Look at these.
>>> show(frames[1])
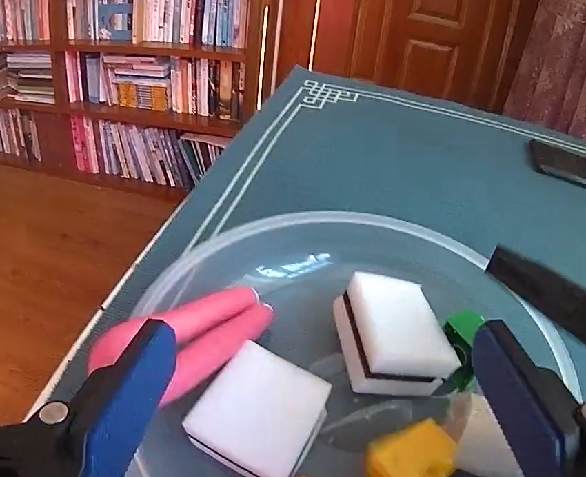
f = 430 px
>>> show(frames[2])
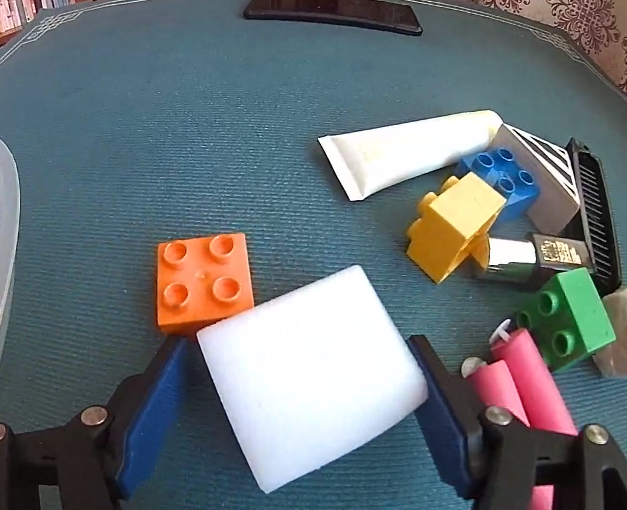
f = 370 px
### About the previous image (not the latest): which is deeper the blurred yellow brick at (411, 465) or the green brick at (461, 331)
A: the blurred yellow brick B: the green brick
B

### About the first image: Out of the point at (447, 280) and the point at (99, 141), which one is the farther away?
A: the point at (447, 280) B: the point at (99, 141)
B

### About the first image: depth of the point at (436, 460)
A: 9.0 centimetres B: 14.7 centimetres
B

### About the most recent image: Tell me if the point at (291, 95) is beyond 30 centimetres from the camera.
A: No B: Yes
A

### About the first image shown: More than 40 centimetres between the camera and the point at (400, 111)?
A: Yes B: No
A

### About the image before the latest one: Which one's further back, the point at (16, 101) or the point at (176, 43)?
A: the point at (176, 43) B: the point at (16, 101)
B

